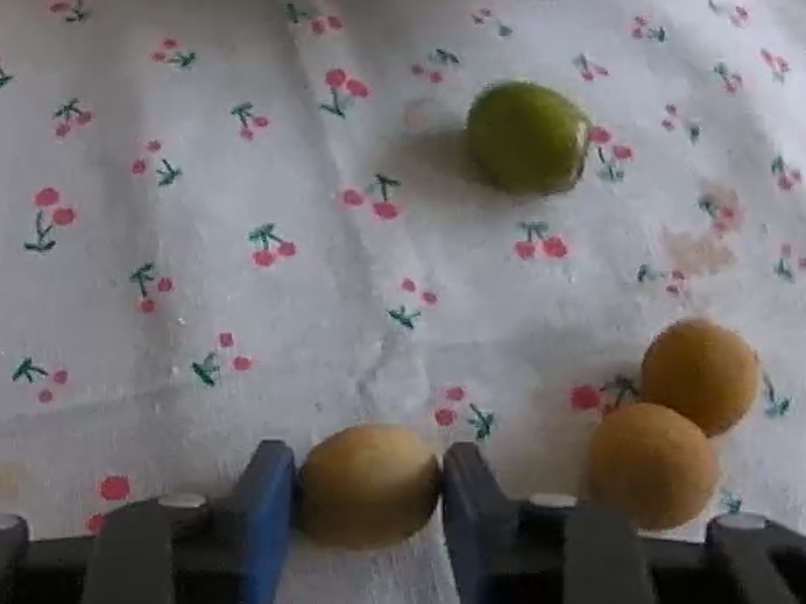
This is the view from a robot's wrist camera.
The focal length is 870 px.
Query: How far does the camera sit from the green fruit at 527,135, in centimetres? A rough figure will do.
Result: About 21 cm from the camera.
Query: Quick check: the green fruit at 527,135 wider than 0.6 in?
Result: yes
